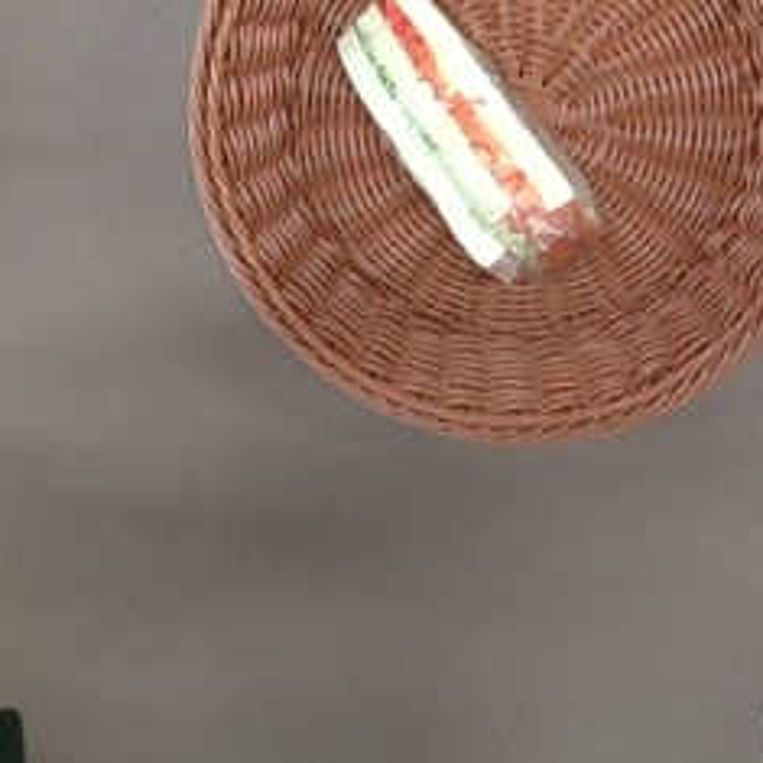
Perspective aside, which is smaller, the basket @ (735, 264) or the sandwich?
the sandwich
Is the sandwich to the left or right of the basket @ (735, 264) in the image?
left
Which way, up or down in the image, would the basket @ (735, 264) have to slide to end up at the sandwich?
up
